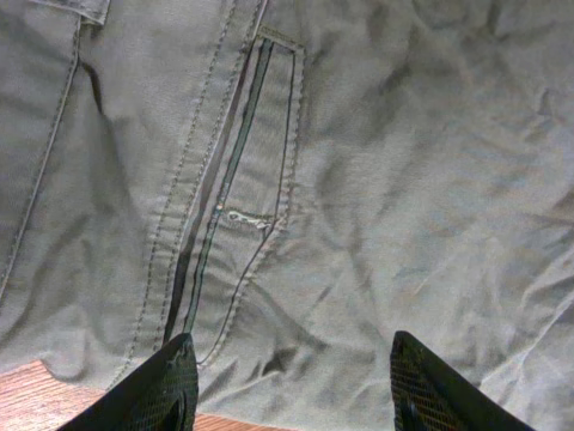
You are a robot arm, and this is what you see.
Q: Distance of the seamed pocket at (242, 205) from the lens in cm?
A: approx. 16.7 centimetres
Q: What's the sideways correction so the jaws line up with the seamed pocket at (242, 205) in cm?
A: 2.3 centimetres left
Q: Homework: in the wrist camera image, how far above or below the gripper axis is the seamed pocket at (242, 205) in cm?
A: 0.3 centimetres up
